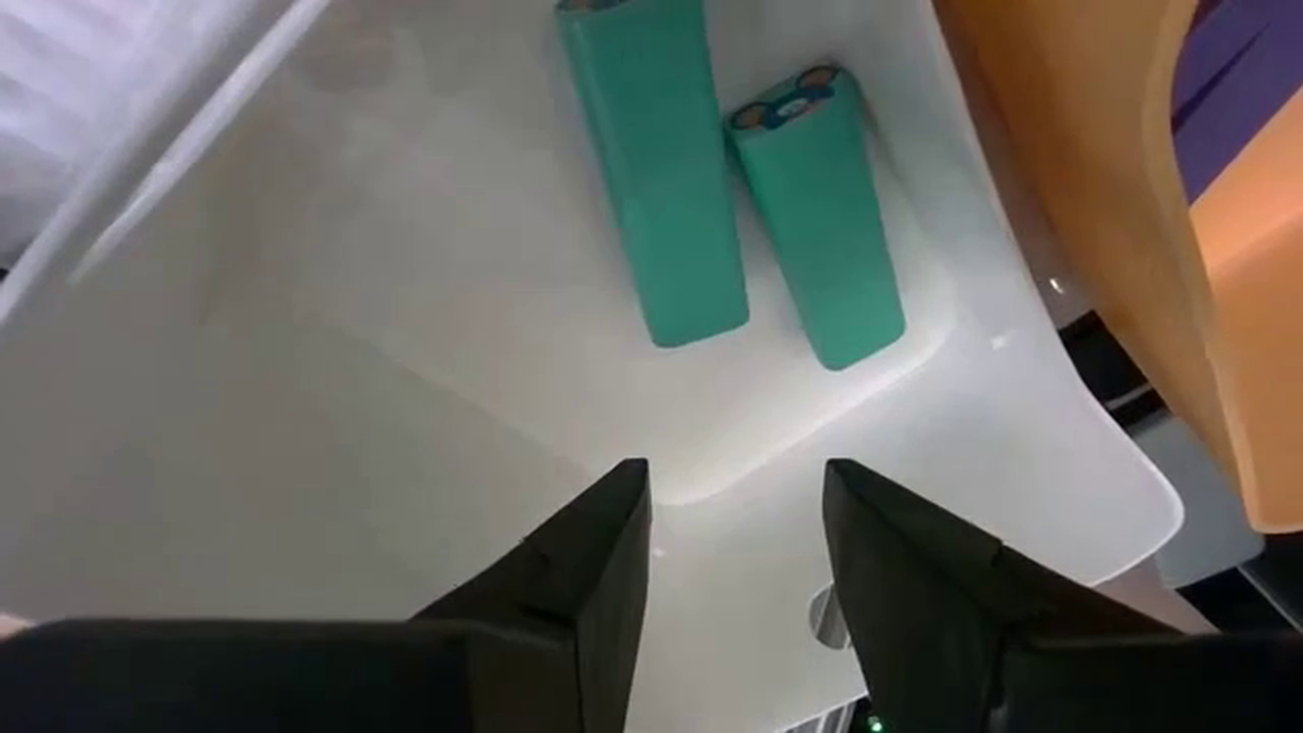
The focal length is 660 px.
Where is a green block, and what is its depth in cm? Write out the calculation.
Position in the image: (799, 129)
Edges: (773, 239), (875, 199)
Size in pixels = sqrt((875 - 773)^2 + (239 - 199)^2) = 110 px
Real size ≈ 2.5 cm
Depth = focal length * real size / size in pixels = 660 * 2.5 / 110 = 15.0 cm
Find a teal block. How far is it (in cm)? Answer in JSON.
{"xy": [636, 39], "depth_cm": 12.0}
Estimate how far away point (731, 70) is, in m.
0.14
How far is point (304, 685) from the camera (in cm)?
3.6
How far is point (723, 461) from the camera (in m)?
0.22
